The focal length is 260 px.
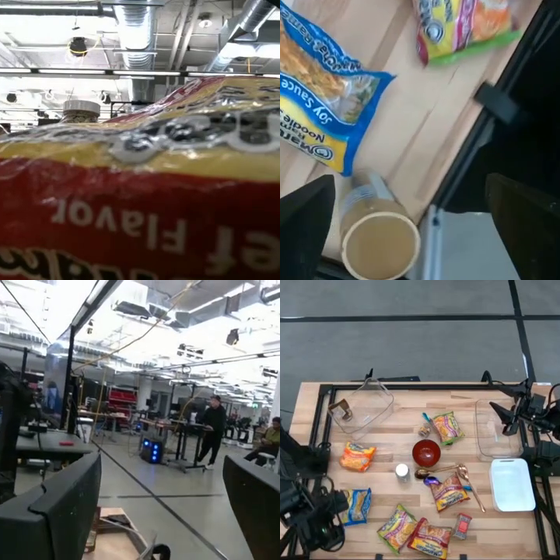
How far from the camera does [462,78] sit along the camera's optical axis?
1.034ft

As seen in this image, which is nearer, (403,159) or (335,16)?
(335,16)

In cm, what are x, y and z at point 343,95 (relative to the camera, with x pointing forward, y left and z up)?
(20.8, 6.3, 3.7)

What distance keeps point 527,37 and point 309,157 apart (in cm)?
29.6

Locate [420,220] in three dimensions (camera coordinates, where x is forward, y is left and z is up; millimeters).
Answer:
(331, 0, -102)

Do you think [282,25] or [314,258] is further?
[282,25]

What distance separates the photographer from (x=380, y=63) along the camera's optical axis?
279mm

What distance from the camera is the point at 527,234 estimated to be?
85 millimetres

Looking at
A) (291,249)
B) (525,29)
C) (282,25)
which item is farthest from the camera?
(525,29)

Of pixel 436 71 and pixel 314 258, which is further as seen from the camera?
pixel 436 71

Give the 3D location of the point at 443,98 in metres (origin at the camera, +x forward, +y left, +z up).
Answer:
(0.312, -0.027, 0.049)

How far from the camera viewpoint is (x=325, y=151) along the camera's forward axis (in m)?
0.234

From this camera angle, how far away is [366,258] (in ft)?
0.629

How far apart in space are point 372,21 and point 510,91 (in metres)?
0.186

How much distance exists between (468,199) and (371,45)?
0.732ft

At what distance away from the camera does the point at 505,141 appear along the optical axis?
34.6 centimetres

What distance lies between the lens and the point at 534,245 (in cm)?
8.2

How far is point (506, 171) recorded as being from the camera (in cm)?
35.5

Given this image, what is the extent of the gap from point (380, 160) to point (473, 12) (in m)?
0.184

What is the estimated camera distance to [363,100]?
228 millimetres

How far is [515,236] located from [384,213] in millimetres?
115

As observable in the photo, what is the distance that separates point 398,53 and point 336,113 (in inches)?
4.36

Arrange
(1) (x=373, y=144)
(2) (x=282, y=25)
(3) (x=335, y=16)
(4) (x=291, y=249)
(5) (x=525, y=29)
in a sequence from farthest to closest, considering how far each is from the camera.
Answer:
1. (5) (x=525, y=29)
2. (1) (x=373, y=144)
3. (3) (x=335, y=16)
4. (2) (x=282, y=25)
5. (4) (x=291, y=249)
